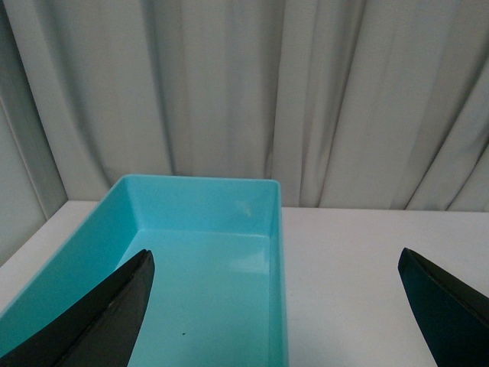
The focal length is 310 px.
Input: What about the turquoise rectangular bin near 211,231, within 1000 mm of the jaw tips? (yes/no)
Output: yes
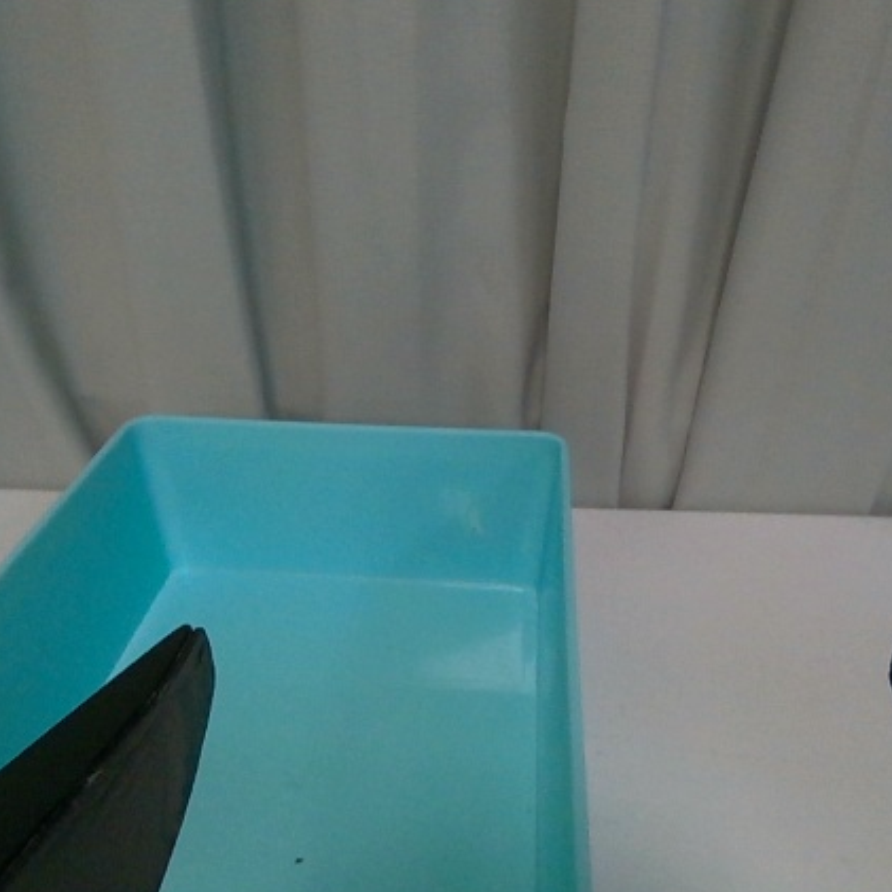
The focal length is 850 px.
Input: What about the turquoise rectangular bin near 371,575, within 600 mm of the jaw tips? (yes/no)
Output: yes
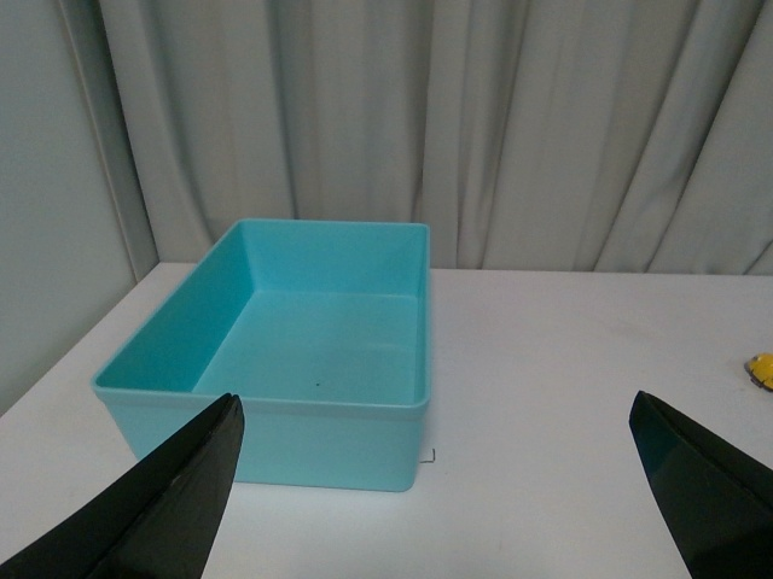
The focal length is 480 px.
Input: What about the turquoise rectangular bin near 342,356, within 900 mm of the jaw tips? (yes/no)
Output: yes
